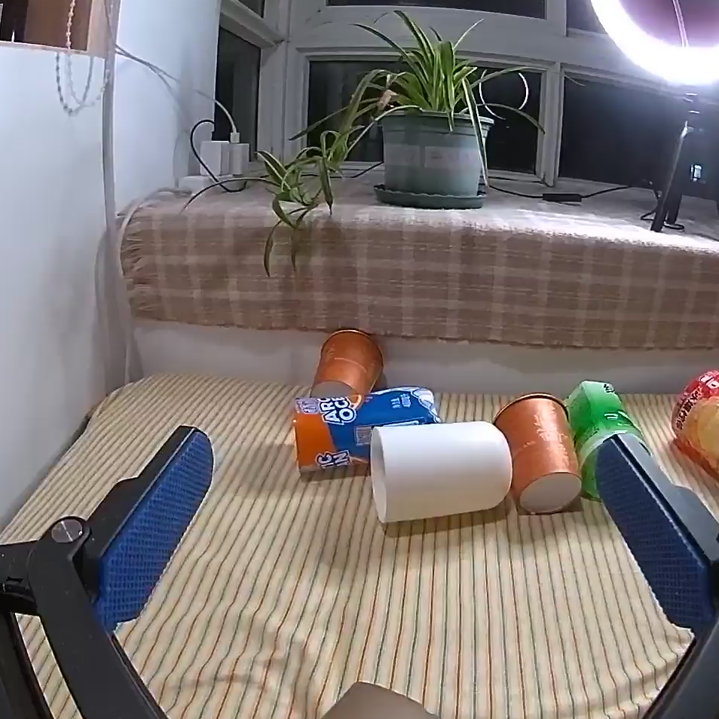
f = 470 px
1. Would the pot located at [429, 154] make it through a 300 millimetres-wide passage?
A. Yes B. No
A
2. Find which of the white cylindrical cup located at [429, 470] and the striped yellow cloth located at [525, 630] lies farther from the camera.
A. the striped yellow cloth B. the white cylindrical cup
B
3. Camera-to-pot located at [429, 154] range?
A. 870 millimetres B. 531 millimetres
B
